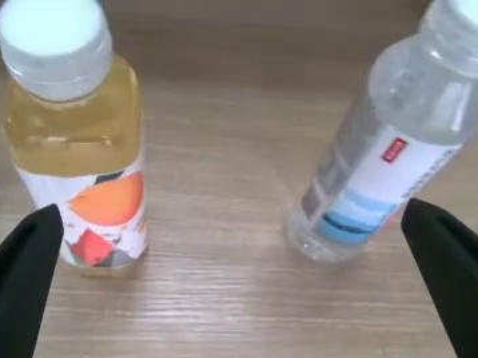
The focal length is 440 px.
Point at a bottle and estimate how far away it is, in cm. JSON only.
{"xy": [71, 131], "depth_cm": 18.2}
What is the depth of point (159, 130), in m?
0.383
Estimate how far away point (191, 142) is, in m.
0.381
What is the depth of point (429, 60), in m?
0.175
